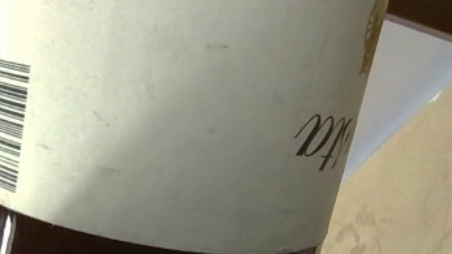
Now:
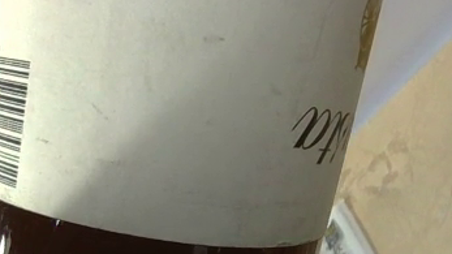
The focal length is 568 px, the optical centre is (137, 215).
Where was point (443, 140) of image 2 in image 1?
[411, 214]
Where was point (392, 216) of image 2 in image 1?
out of view
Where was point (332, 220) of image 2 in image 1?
out of view
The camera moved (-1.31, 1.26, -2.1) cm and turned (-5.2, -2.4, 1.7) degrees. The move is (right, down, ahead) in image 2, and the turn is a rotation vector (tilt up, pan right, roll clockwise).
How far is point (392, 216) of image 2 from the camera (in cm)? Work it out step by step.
Same point in image 1: out of view, so can't triangulate
Depth ≈ 46.0 cm
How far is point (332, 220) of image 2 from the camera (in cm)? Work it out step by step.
Same point in image 1: out of view, so can't triangulate
Depth ≈ 52.9 cm
